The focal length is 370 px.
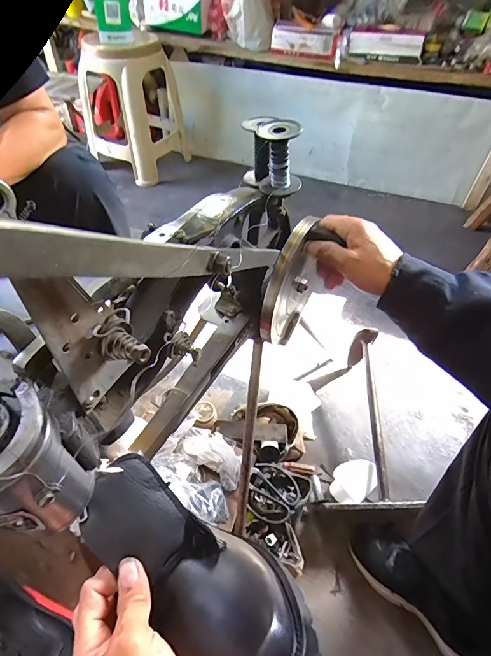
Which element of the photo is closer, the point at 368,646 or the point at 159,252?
the point at 159,252

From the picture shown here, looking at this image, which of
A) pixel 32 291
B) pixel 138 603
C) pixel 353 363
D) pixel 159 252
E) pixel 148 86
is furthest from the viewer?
pixel 148 86

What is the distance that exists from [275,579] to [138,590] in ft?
0.364

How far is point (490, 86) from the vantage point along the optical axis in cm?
89.6

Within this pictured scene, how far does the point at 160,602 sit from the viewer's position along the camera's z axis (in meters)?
0.307

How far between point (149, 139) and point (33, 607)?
51.72 inches

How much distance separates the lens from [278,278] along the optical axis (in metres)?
0.451

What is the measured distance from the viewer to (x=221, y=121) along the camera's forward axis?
4.632ft

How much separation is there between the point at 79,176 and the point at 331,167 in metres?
1.152

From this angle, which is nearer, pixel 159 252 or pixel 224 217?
pixel 159 252

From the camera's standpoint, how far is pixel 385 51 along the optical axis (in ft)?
3.252

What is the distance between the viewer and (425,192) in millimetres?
1438

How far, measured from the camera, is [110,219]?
26.15 inches

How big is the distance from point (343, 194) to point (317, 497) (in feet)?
4.142

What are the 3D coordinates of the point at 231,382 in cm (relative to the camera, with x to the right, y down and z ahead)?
(-3.5, 13.7, 93.9)

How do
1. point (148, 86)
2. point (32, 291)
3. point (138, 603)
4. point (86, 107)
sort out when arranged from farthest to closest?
point (148, 86) > point (86, 107) > point (138, 603) > point (32, 291)

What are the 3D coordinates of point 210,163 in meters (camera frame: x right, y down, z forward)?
(-0.147, -0.696, 1.574)

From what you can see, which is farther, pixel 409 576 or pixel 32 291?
pixel 409 576

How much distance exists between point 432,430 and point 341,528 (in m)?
0.320

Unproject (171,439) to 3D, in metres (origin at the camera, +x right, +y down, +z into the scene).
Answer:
(-0.136, 0.204, 0.682)

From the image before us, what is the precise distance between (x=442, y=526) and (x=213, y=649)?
1.409ft

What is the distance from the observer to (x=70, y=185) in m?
0.598

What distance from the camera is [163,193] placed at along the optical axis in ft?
4.704
